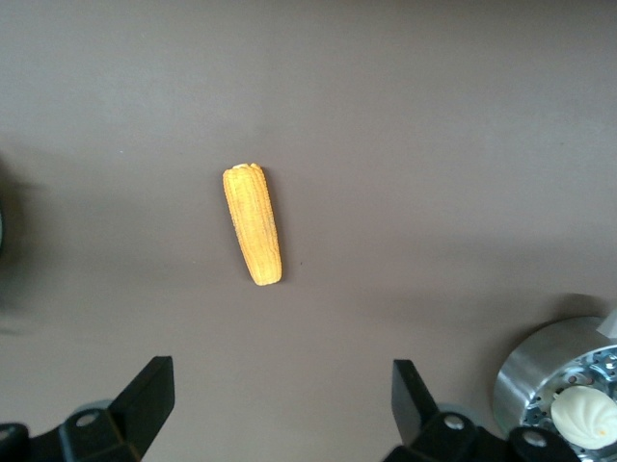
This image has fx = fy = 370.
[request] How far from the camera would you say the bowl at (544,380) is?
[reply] The scene depth at the bowl at (544,380) is 43.2 centimeters.
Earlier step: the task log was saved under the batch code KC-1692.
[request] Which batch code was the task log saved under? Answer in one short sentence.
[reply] The task log was saved under batch code KC-1692.
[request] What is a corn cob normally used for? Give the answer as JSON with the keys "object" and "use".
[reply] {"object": "corn cob", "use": "eating"}
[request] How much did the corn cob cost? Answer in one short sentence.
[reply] The photo can't tell me what the corn cob cost.
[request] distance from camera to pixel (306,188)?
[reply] From the viewpoint of this photo, pixel (306,188) is 48.4 centimeters away.
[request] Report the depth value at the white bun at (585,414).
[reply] The distance from the camera to the white bun at (585,414) comes out to 47.8 centimeters.
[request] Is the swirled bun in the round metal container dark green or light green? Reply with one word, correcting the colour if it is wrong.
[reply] White
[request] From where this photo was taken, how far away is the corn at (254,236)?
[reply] Measured from the camera, the corn at (254,236) is 45.6 centimeters away.
